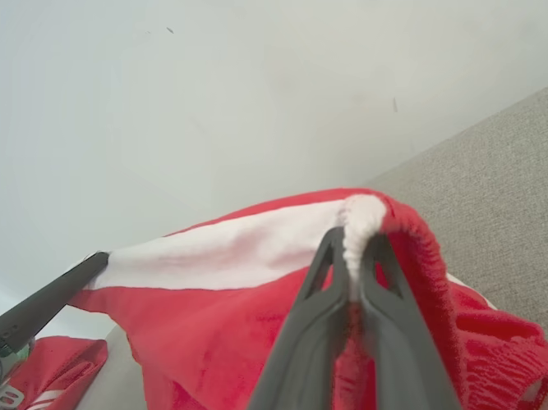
Pixel (x=511, y=233) has a depth from the camera of 200 mm.
The estimated depth of the pale wall at (x=171, y=25) from the camera is 572 mm.
The range from the camera to pixel (x=499, y=91) is 454 mm.
